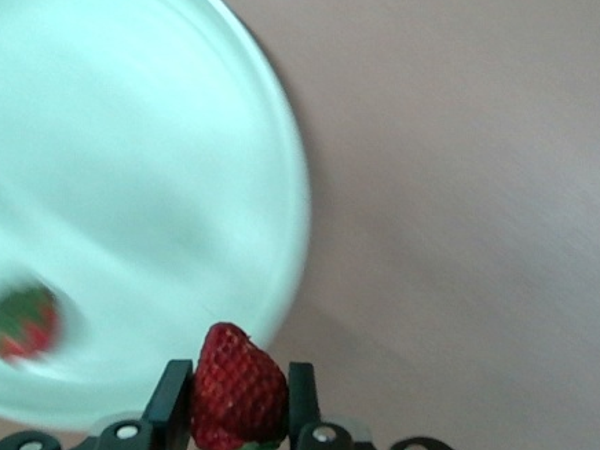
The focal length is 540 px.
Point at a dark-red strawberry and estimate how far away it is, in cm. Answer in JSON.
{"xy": [22, 322], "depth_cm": 21.5}
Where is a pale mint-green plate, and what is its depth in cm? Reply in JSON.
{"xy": [22, 43], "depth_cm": 19.9}
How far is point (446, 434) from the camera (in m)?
0.242
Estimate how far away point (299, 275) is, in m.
0.225
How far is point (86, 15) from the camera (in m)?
0.193
